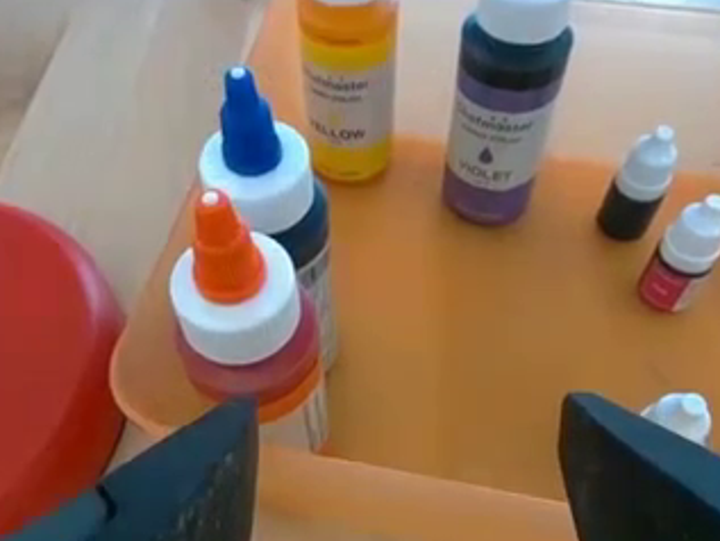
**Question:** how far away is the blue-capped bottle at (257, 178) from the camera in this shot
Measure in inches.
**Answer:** 6.8 in.

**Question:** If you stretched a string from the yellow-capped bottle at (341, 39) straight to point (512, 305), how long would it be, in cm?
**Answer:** 11.0 cm.

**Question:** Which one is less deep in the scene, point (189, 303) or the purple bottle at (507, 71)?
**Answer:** Point (189, 303).

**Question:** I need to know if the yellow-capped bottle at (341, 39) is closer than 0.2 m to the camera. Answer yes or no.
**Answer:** No.

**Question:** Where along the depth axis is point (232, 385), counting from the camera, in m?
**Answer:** 0.164 m.

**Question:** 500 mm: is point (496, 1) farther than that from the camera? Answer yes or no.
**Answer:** No.

